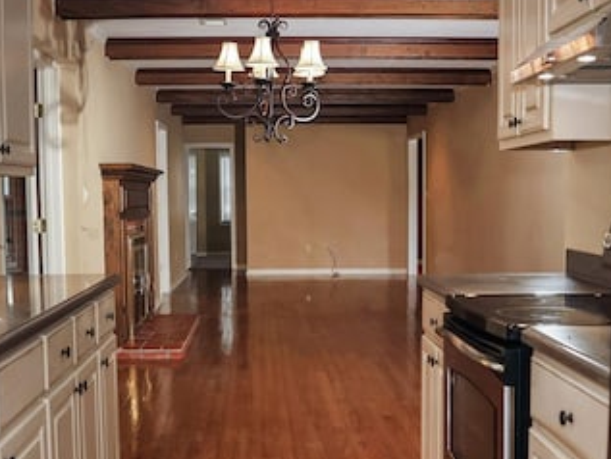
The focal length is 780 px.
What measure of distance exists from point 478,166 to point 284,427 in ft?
15.5

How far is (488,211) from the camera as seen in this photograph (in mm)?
7703

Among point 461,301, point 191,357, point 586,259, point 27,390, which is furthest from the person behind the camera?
point 191,357

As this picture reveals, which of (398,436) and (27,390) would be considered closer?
(27,390)

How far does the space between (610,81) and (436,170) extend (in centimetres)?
749

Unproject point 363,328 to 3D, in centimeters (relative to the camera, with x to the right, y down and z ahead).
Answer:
(52, 90, 705)

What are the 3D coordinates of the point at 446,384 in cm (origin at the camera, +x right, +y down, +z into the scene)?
(46, 52, 259)

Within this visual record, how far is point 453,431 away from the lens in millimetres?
2488

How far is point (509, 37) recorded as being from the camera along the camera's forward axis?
306cm

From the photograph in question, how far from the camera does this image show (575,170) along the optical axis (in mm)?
3293

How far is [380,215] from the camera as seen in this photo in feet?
38.5

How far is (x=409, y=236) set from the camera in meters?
11.5

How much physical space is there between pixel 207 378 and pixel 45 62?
2279 mm

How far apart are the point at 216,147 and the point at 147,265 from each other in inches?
215

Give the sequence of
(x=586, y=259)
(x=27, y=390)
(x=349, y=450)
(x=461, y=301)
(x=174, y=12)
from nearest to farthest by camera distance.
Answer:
(x=27, y=390)
(x=461, y=301)
(x=586, y=259)
(x=349, y=450)
(x=174, y=12)

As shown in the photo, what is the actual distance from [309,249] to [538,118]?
29.7ft

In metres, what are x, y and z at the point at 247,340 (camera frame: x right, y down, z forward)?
(-0.49, 0.93, 6.49)

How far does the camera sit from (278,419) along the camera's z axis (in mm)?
4218

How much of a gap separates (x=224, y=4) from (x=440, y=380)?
119 inches

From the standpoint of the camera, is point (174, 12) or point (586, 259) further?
point (174, 12)

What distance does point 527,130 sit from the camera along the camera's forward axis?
2818 millimetres

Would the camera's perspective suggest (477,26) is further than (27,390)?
Yes

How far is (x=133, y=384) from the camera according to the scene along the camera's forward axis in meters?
4.96
